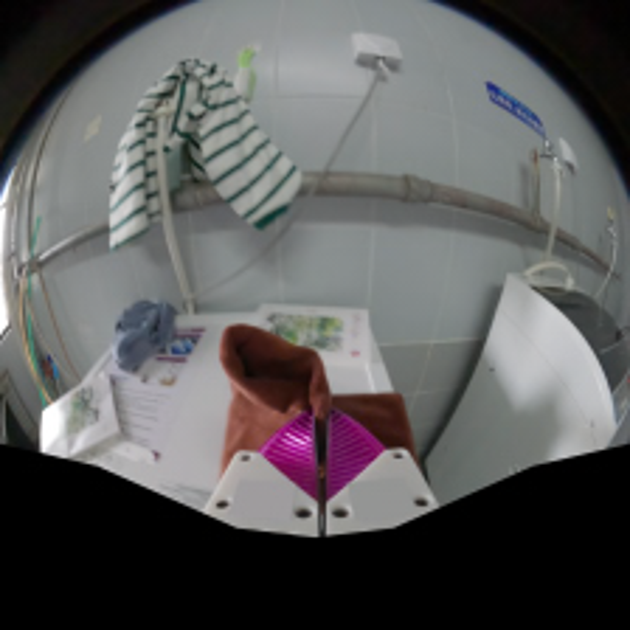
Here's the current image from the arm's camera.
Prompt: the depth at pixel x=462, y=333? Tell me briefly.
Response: Along the camera's viewing axis, pixel x=462, y=333 is 62.3 cm out.

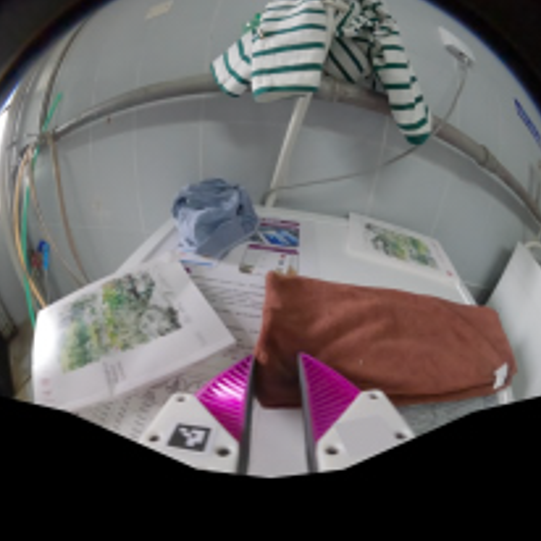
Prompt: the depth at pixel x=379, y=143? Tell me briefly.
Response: Along the camera's viewing axis, pixel x=379, y=143 is 39.8 cm out.

